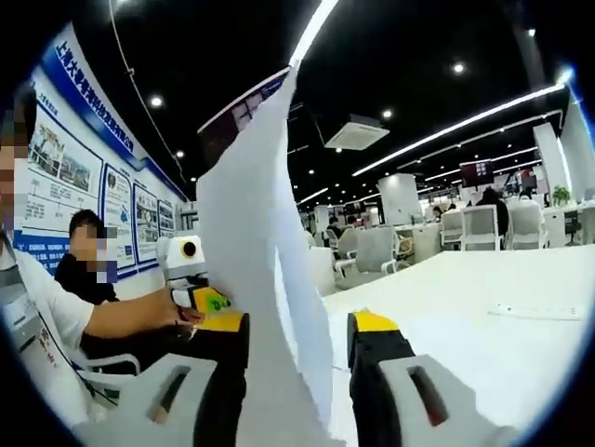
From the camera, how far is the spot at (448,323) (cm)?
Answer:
26 cm
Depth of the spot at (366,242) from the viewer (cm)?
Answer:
210 cm
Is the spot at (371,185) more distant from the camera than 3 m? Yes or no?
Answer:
yes
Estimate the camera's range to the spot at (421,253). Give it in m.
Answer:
3.03 m
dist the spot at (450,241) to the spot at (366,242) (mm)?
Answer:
1897 mm
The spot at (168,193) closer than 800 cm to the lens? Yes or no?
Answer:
yes
